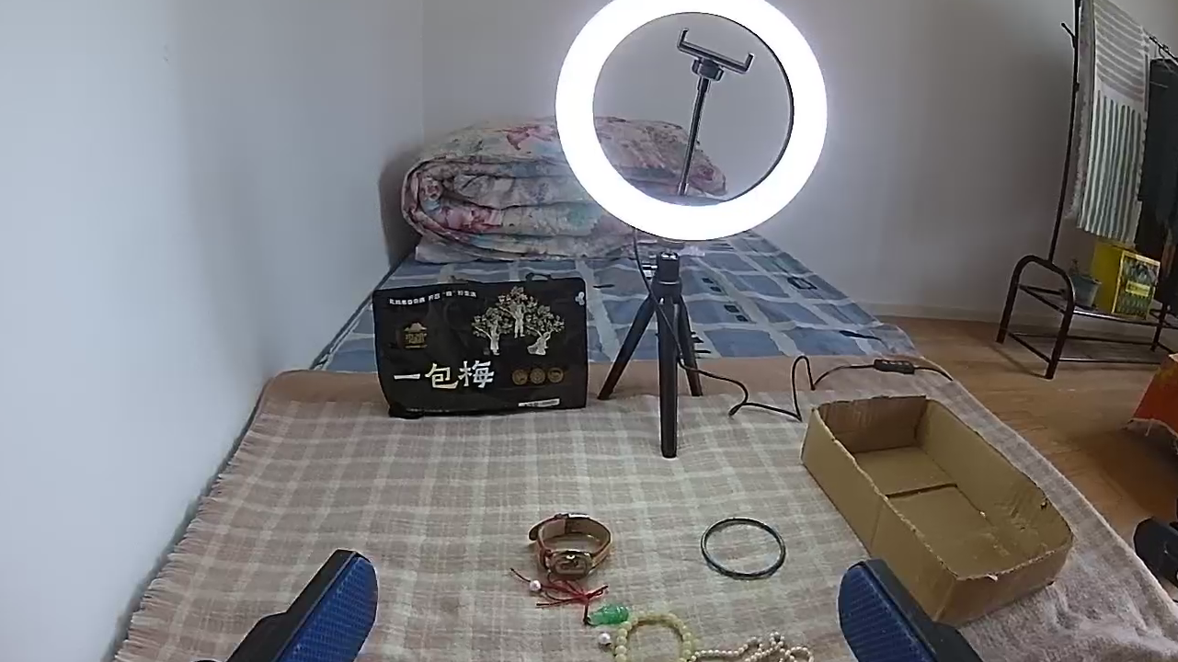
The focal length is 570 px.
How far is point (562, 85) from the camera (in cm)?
44.2
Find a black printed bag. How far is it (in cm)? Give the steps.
Position in the image: (460, 348)
Endpoints: (376, 351), (586, 342)
Size in pixels = sqrt((586 - 376)^2 + (351 - 342)^2) = 210 px
Physical size ≈ 23.3 cm
Depth = focal length * physical size / size in pixels = 570 * 23.3 / 210 = 63.2 cm
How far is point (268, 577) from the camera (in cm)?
38.0
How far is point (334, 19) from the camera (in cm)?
72.4
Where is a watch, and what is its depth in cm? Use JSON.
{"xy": [556, 559], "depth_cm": 41.9}
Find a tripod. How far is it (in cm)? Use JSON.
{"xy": [664, 302], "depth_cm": 57.4}
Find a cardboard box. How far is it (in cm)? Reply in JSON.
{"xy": [930, 497], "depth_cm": 49.5}
